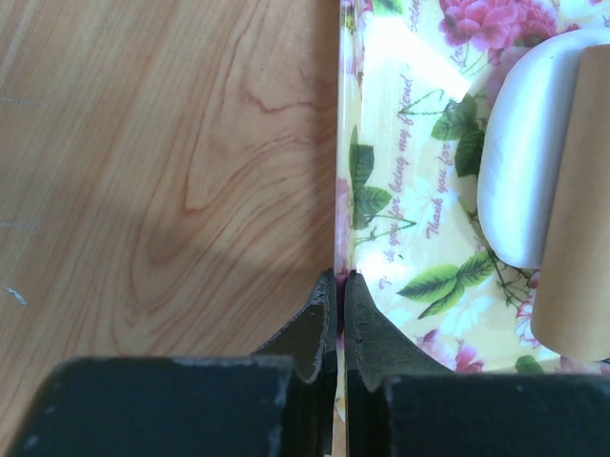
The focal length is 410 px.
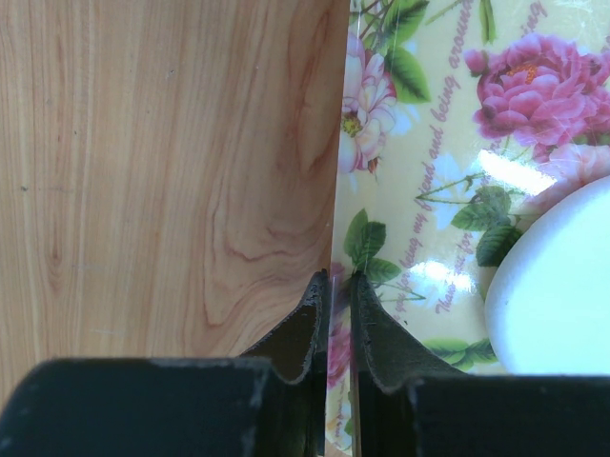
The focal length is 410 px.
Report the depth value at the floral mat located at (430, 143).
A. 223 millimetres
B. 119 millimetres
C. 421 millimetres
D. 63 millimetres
B
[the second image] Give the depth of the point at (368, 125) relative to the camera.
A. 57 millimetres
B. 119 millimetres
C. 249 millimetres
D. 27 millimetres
B
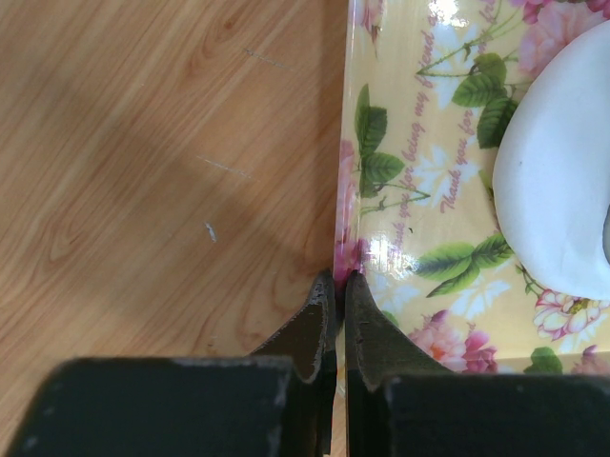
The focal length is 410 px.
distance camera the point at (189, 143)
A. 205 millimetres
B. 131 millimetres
B
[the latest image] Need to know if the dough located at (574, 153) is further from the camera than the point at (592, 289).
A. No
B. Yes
A
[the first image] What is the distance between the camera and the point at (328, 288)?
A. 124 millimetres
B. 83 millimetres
A
